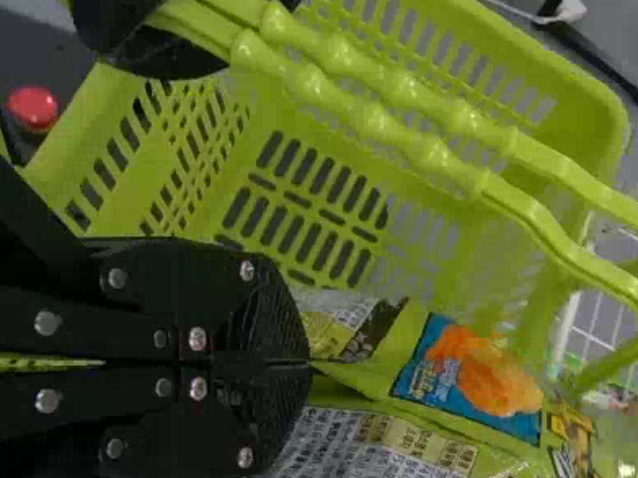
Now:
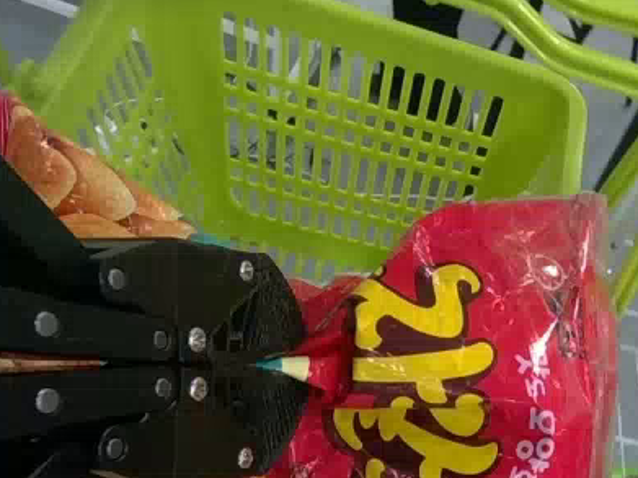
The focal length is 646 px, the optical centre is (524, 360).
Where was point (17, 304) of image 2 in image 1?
on the gripper
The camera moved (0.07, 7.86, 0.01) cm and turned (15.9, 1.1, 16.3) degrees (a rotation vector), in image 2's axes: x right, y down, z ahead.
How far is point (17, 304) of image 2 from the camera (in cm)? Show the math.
In image 1: it moves with the camera, so can't triangulate
Estimated depth ≈ 9.4 cm
